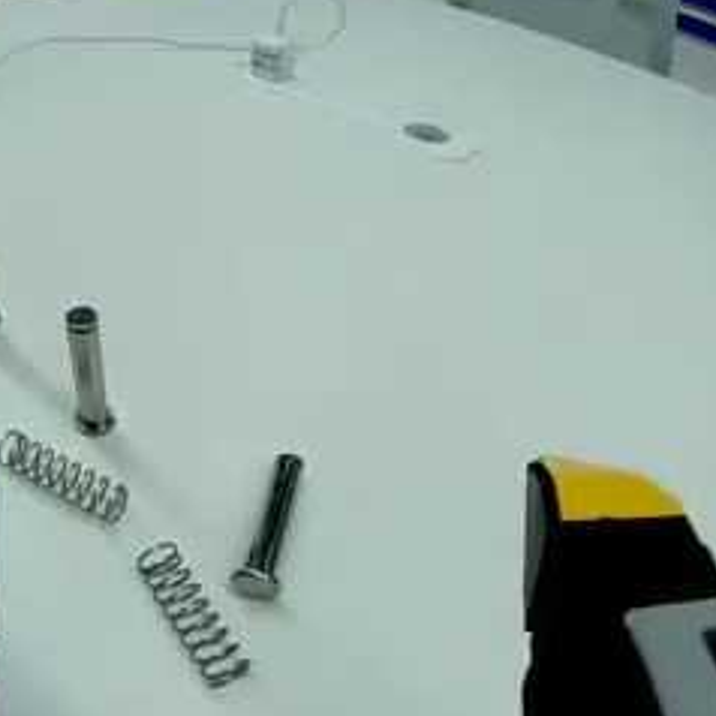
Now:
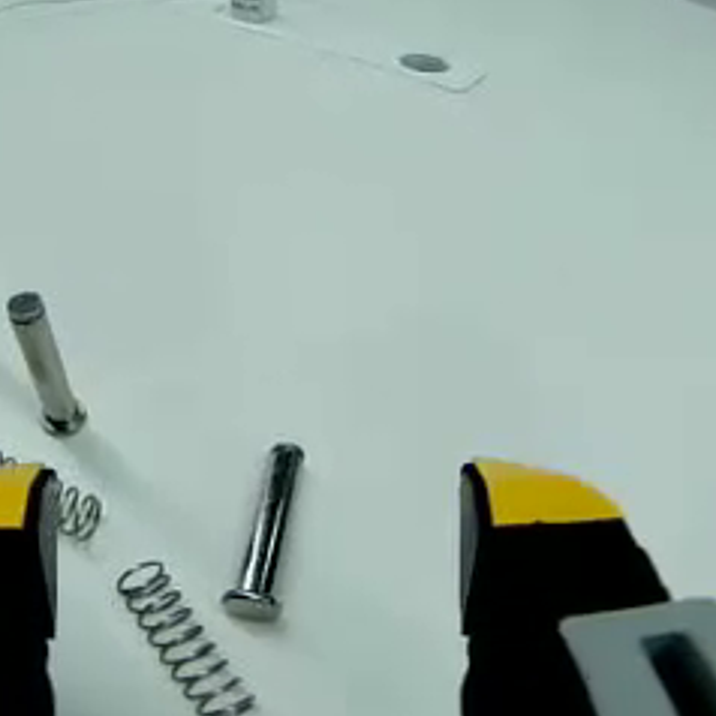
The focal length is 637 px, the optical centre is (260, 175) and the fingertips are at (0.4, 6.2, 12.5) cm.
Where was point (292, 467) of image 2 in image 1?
[293, 474]
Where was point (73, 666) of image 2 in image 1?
[94, 630]
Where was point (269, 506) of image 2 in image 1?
[272, 505]
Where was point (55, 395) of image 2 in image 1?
[92, 399]
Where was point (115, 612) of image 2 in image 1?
[133, 585]
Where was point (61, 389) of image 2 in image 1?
[98, 394]
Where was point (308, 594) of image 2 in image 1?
[303, 579]
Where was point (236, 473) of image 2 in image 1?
[244, 476]
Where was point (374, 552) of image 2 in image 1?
[361, 548]
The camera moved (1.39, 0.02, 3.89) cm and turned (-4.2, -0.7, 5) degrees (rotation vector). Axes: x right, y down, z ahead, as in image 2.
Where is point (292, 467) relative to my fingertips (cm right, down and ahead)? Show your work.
Match in image 1: (293, 474)
Lens distortion: noticeable, but triangulation still works here
Corrected for the turn = (293, 474) rotated by (4.2, 0.7, -5) degrees = (323, 415)
Shift in y = 415 − 467 = -52 px
Pixels from centre = 415 − 175 = 240 px
Depth = (focal length × move down − pixels from centre × move ahead) ÷ shift = (637 × 0.02 − 240 × 3.89) ÷ (-52) = (12.74 − 933.6) ÷ (-52) = -920.86 ÷ (-52) = 17.7 cm
Right of the camera ≈ 0.9 cm
Down from the camera ≈ 8.7 cm
From the fingertips = (right, down, depth) − fingertips = (0.9, 8.7, 17.7) − (0.4, 6.2, 12.5) = (0.5, 2.5, 5.2) cm
Between the fingers? no
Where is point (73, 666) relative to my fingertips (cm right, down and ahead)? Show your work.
Match in image 1: (94, 630)
Lens distortion: too large to triangulate
Depth ≈ 13.1 cm
Right of the camera ≈ -5.2 cm
Down from the camera ≈ 13.5 cm
From the fingertips = (right, down, depth) − fingertips = (-5.2, 13.5, 13.1) − (0.4, 6.2, 12.5) = (-5.6, 7.3, 0.6) cm
Between the fingers? no
